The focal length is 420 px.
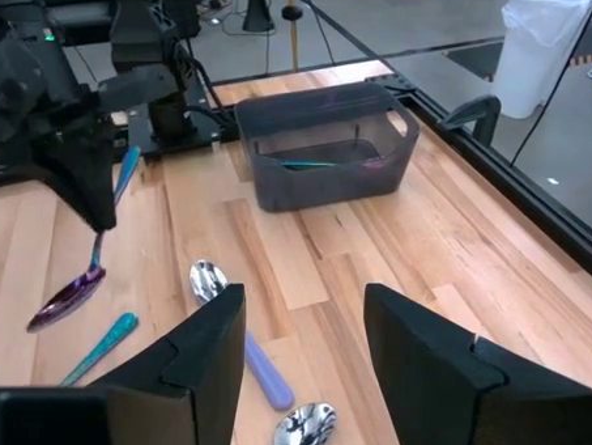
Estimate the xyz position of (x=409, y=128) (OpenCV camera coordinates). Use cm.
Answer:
(12.9, -10.7, 49.4)

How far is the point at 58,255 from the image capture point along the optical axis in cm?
45.0

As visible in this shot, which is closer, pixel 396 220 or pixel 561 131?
pixel 396 220

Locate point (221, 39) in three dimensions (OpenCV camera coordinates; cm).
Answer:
(-55.5, -135.4, 313.4)

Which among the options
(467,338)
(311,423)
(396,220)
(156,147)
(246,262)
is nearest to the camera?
(467,338)

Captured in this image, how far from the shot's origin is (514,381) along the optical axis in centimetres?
6.2

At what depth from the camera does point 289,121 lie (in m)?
0.57

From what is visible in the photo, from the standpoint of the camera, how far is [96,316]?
0.39 metres

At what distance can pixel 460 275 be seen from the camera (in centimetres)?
42.9

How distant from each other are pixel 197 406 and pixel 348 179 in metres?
0.43

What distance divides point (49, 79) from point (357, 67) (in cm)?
62.2

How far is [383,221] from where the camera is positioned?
48.6cm

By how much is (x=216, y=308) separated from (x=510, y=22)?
2.46m

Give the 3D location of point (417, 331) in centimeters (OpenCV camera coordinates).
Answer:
(2.3, 2.0, 8.0)

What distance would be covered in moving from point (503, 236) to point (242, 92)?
0.47m

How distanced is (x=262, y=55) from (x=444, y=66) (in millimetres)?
1183

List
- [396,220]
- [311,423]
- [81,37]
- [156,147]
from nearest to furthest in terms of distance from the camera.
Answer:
[311,423]
[396,220]
[156,147]
[81,37]

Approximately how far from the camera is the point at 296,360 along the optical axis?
1.185 feet

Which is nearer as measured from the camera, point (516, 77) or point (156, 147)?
point (156, 147)

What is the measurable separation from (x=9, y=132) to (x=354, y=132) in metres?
0.46

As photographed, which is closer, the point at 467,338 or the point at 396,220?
the point at 467,338

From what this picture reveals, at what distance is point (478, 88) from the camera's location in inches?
97.71

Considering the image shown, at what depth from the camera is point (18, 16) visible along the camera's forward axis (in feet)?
0.84
